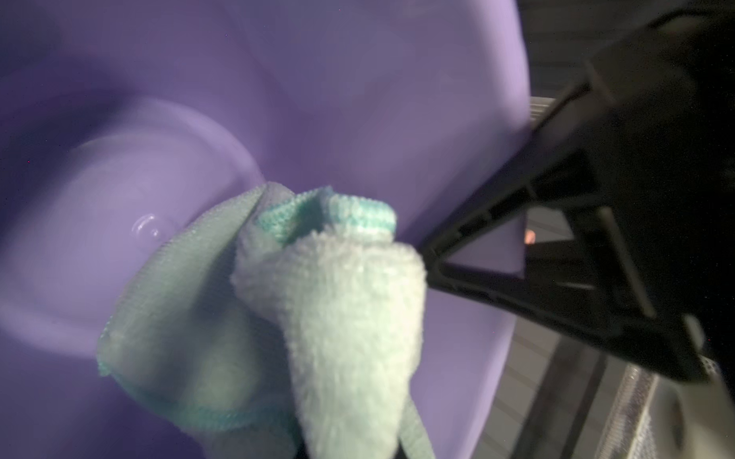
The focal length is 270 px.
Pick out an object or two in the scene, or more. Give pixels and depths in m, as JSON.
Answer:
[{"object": "inner wall", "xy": [355, 75], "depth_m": 0.088}, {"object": "bunched cloth", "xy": [345, 301], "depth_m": 0.058}]

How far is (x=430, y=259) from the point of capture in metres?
0.100

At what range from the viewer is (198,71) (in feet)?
0.437

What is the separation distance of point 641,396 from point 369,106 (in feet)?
1.615

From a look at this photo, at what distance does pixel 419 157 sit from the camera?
3.73 inches

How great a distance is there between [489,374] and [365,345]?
0.085 meters

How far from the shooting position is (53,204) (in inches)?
5.05

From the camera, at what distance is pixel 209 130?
0.550 feet

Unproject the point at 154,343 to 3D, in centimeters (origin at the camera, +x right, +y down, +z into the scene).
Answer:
(-8.3, 4.1, 10.0)

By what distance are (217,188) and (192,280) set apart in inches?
3.79

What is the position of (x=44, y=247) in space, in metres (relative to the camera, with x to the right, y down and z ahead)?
(-0.167, 0.009, 0.129)

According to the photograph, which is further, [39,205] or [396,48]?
[39,205]

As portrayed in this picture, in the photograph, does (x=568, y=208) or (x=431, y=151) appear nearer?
(x=568, y=208)

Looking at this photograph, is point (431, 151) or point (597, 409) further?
point (597, 409)

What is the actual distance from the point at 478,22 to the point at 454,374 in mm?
125

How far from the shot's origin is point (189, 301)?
0.102 meters

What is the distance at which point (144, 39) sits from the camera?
0.111 metres

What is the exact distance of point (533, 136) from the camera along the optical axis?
7.5cm
